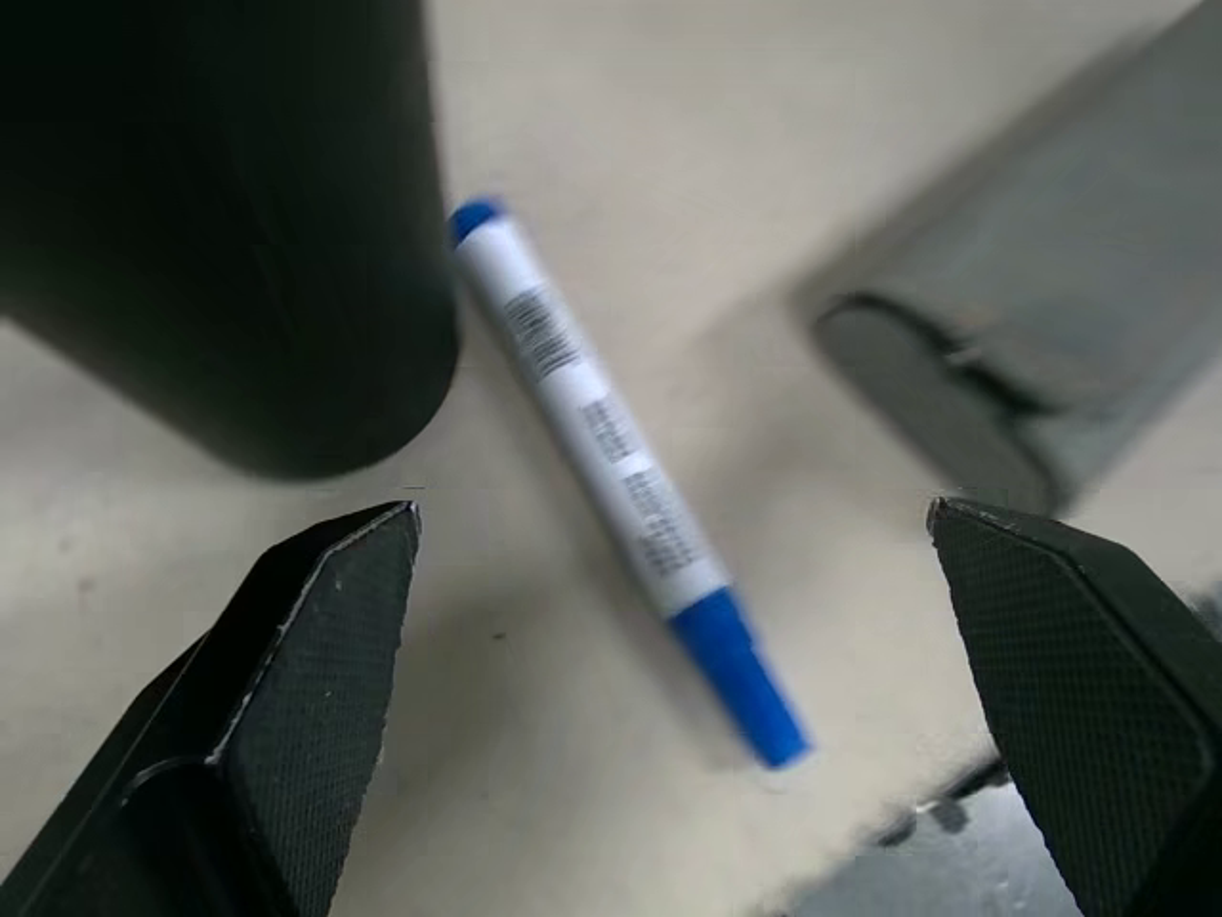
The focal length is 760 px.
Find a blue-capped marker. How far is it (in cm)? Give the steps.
Location: (615, 486)
Edge pixels: (459, 206), (793, 763)
Apparent size = √((793 − 459)² + (763 − 206)²) = 649 px
Actual size ≈ 13.4 cm
Depth = focal length × actual size ÷ apparent size = 760 × 13.4 ÷ 649 = 15.7 cm
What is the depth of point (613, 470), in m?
0.148
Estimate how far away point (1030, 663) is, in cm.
7.9
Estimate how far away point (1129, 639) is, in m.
0.064
